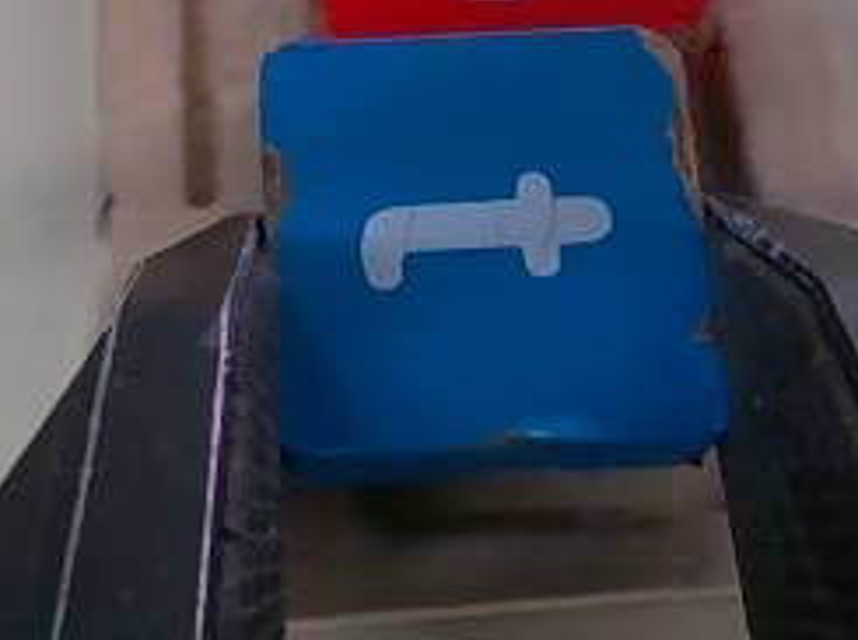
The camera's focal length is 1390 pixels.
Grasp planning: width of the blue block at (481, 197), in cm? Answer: 2.9 centimeters
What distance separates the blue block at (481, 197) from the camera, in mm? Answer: 95 millimeters
